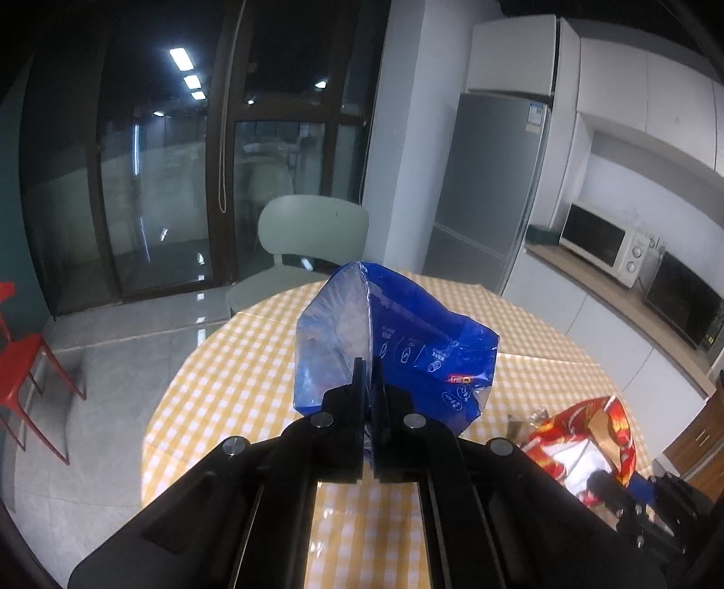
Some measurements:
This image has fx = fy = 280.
Which is closest to the camera between the round checked table at <226, 376> and point <392, 451>? Use a full sentence. Write "None" for anything that's not in the picture.
=> Between the round checked table at <226, 376> and point <392, 451>, the one closer to the camera is point <392, 451>.
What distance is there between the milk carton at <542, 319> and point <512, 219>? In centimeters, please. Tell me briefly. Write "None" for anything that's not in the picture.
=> None
Point to a pale green chair, then give the depth in centimeters. Write "None" for anything that's not in the picture.
=> <311, 240>, 111.1 cm
Using depth, how far is the fridge at <489, 190> from point <534, 418>? In centimeters, please. Use a full sentence. Write "None" for anything that's not in the picture.
=> The distance from the fridge at <489, 190> to point <534, 418> is 112.4 cm.
Can the camera see the microwave right now? Reply YES or NO.
=> YES.
